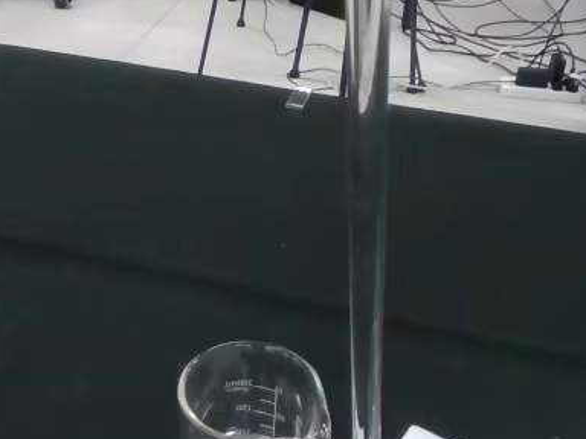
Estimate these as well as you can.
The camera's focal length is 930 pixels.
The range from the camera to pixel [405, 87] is 108 in.
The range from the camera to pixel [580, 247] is 28 in.
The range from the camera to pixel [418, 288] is 26 in.
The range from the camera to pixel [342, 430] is 22 in.
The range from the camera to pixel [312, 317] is 25 in.
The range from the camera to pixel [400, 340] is 24 in.
